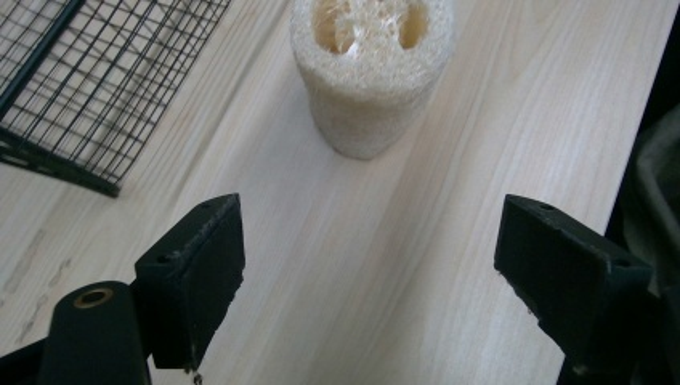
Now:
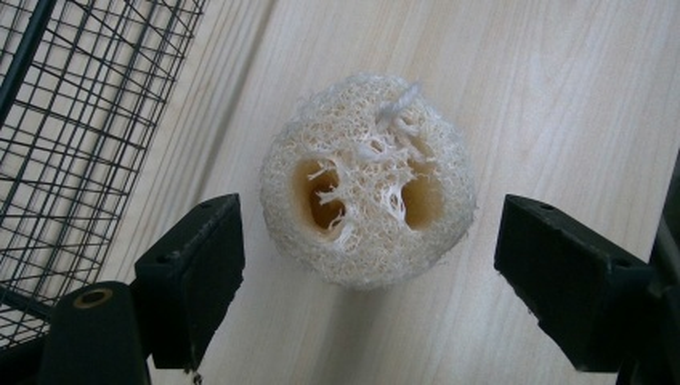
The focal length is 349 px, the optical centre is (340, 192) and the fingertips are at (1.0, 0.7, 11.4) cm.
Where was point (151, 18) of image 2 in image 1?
out of view
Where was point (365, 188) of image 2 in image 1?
[369, 14]
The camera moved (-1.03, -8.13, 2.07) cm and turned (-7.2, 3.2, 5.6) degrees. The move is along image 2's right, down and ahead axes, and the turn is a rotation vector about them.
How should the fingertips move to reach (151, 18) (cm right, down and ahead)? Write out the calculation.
Same point in image 1: out of view, so can't triangulate
Depth by eye ≈ 19.2 cm
Right of the camera ≈ -10.5 cm
Down from the camera ≈ -9.7 cm
From the fingertips = (right, down, depth) - fingertips = (-10.5, -9.7, 19.2) - (1.0, 0.7, 11.4) = (-11.5, -10.4, 7.8) cm
Would closing now pinch that exact spot? no
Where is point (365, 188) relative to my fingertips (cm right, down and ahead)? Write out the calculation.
Same point in image 1: (369, 14)
Lens distortion: small
Corrected for the turn = (369, 14) rotated by (7.2, -3.2, -5.6) degrees = (330, -46)
Disparity in y = -46 - 188 = -234 px
Pixels from centre = -46 - 192 = -238 px
Depth = (focal length × move down - pixels from centre × move ahead) / disparity = (349 × (-8.13) - (-238) × 2.07) / (-234) = (-2837.37 - (-492.66)) / (-234) = -2344.71 / (-234) = 10.0 cm
Right of the camera = (x - centre x) × depth / focal length = (365 - 340) × 10.0 / 349 = 0.7 cm
Down from the camera = (y - centre y) × depth / focal length = (188 - 192) × 10.0 / 349 = -0.1 cm
From the fingertips = (right, down, depth) - fingertips = (0.7, -0.1, 10.0) - (1.0, 0.7, 11.4) = (-0.3, -0.8, -1.4) cm
Would closing now pinch that exact spot? maybe
